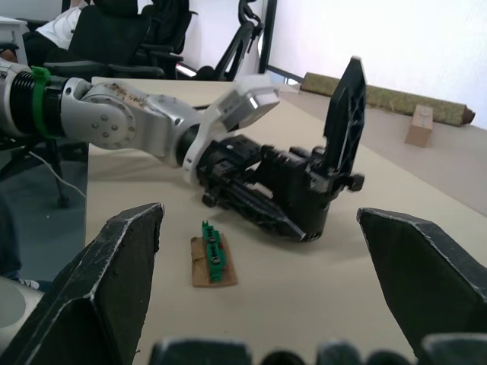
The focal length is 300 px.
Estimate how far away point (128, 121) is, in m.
0.280
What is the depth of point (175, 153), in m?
0.293
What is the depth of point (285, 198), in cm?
23.9
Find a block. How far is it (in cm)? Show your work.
Pixel: (421, 125)
Endpoints: (412, 123), (431, 129)
Size in the image = √((431 − 412)² + (129 − 123)²) = 20 px
Real size ≈ 3.2 cm
Depth = focal length × real size / size in the image = 300 × 3.2 / 20 = 48.0 cm
